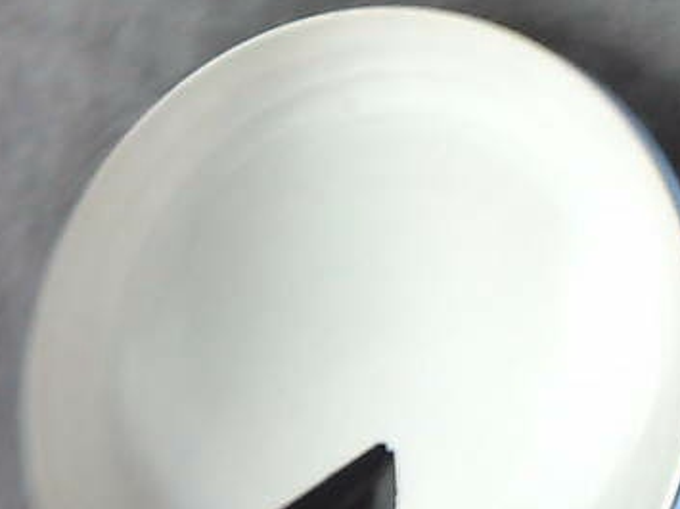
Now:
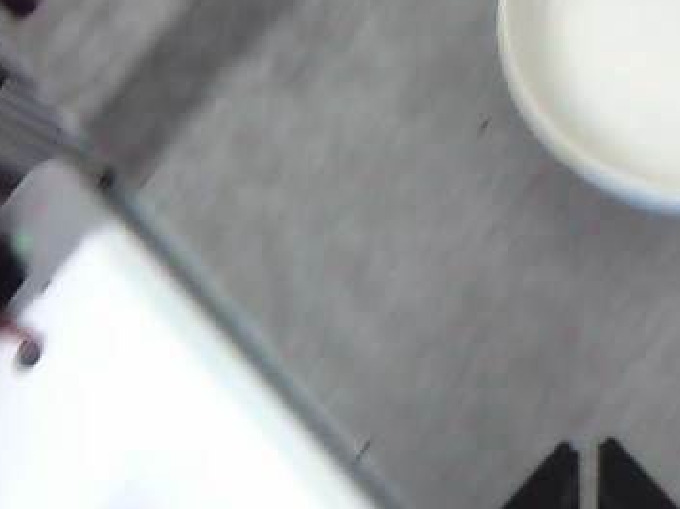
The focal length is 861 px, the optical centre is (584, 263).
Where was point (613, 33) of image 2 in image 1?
[241, 433]
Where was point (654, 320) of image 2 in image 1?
out of view
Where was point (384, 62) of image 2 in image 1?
out of view
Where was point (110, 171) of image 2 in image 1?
out of view
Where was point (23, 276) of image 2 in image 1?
out of view
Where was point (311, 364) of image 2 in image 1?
out of view
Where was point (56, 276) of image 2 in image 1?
out of view
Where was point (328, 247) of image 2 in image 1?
out of view
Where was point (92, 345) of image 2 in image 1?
out of view
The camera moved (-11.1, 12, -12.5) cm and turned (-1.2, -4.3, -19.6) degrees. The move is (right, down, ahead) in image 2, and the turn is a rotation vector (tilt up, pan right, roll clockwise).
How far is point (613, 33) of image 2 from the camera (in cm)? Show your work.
Same point in image 1: (241, 433)
Lens distortion: small
Corrected for the turn = (241, 433) rotated by (1.2, 4.3, 19.6) degrees = (281, 300)
Shift in x = 281 - 613 = -332 px
Pixels from centre = 281 - 584 = -303 px
Depth = (focal length * move right - pixels from centre * move ahead) / shift = (861 * (-11.1) - (-303) * (-12.5)) / (-332) = (-9557.1 - 3787.5) / (-332) = -13344.6 / (-332) = 40.2 cm
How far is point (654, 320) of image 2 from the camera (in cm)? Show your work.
Same point in image 1: out of view, so can't triangulate
Estimated depth ~ 36.0 cm
